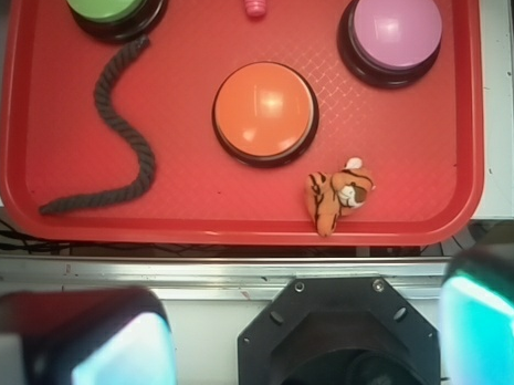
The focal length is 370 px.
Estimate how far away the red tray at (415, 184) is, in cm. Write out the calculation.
Physical size ≈ 41.6 cm
Opposite edges: (4, 76), (481, 76)
Size in pixels = 481 − 4 = 477 px
Distance = focal length × physical size / size in pixels = 370 × 41.6 / 477 = 32.3 cm
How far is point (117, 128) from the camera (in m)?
0.31
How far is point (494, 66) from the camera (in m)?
0.33
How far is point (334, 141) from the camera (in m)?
0.31
